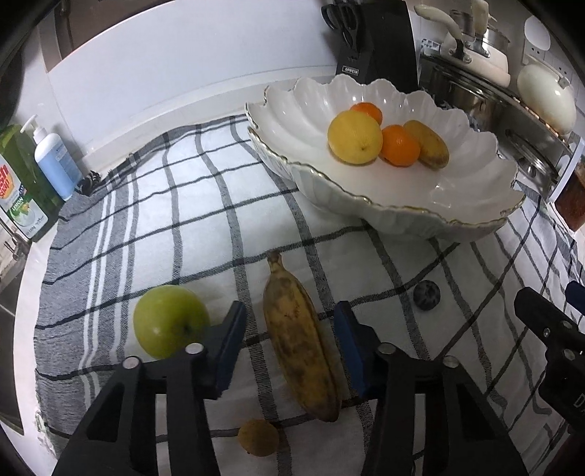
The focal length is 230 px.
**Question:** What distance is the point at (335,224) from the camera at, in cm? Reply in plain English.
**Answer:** In camera coordinates, the point at (335,224) has a depth of 18.2 centimeters.

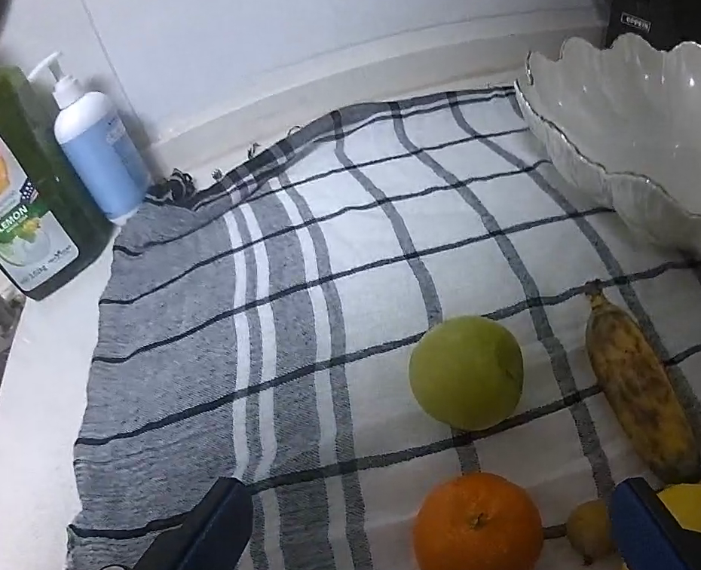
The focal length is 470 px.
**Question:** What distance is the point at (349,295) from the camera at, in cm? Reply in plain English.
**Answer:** In camera coordinates, the point at (349,295) has a depth of 27.1 centimeters.

